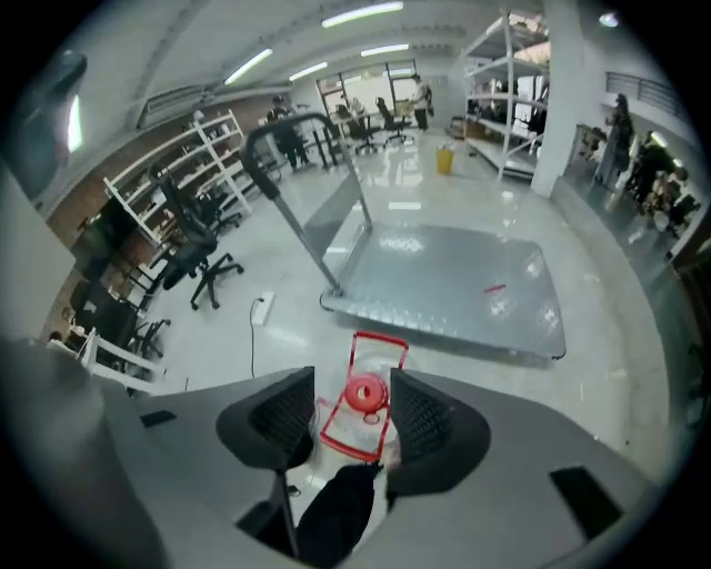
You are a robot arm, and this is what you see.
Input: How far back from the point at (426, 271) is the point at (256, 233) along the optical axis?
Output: 0.983 metres.
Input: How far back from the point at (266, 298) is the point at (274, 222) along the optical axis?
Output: 0.683 metres.
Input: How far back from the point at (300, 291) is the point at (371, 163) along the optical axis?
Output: 1.207 metres.
